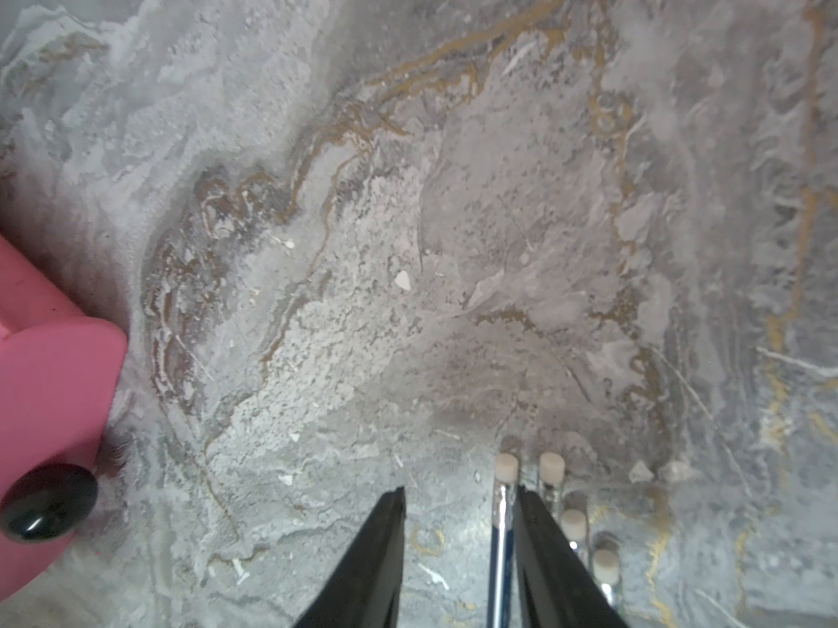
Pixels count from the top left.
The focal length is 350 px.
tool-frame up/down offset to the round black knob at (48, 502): down 5 cm
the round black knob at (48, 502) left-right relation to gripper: left
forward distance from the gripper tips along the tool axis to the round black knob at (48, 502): 4 cm
